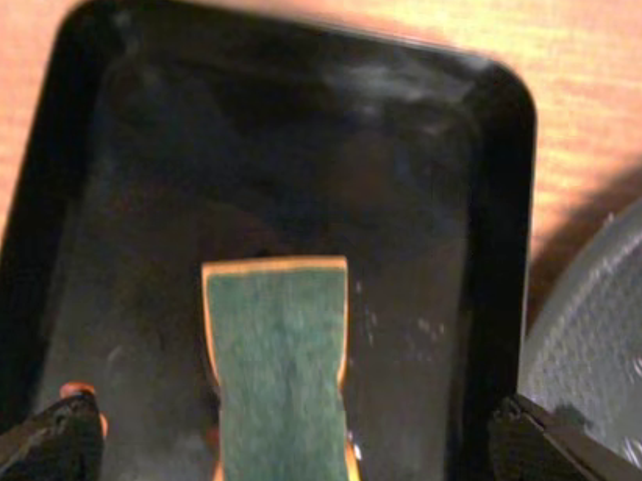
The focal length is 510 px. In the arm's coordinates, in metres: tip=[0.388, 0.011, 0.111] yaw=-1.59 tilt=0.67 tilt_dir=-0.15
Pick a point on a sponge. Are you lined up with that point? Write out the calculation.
Sponge: at (280, 374)
Spot straight below the gripper: (267, 386)
Error right in the picture: about 0.004 m
Error up in the picture: about 0.004 m
Picture right, in the arm's axes = (cos(yaw), sin(yaw)) = (cos(-1.59), sin(-1.59)) = (-0.019, -1.000)
Picture up, in the arm's axes = (-sin(yaw), cos(yaw)) = (1.000, -0.019)
Move = error right * picture right + error up * picture up = 0.004 * (-0.019, -1.000) + 0.004 * (1.000, -0.019) = (0.004, -0.004) m
Goal = tip + move = (0.388, 0.011) + (0.004, -0.004) = (0.392, 0.007) m
Length of the move = sqrt(0.004^2 + (-0.004)^2) = 0.006 m
Lined up (within 0.02 m)? 0.006 < 0.02, so yes
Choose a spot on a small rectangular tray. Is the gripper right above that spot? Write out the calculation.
Small rectangular tray: at (108, 195)
Spot straight below the gripper: (267, 386)
Error right in the picture: about -0.069 m
Error up in the picture: about 0.077 m
Picture right, in the arm's axes = (cos(yaw), sin(yaw)) = (cos(-1.59), sin(-1.59)) = (-0.019, -1.000)
Picture up, in the arm's axes = (-sin(yaw), cos(yaw)) = (1.000, -0.019)
Move = error right * picture right + error up * picture up = -0.069 * (-0.019, -1.000) + 0.077 * (1.000, -0.019) = (0.078, 0.068) m
Goal = tip + move = (0.388, 0.011) + (0.078, 0.068) = (0.466, 0.079) m
Length of the move = sqrt(0.078^2 + 0.068^2) = 0.103 m
Lined up (within 0.02 m)? 0.103 >= 0.02, so no
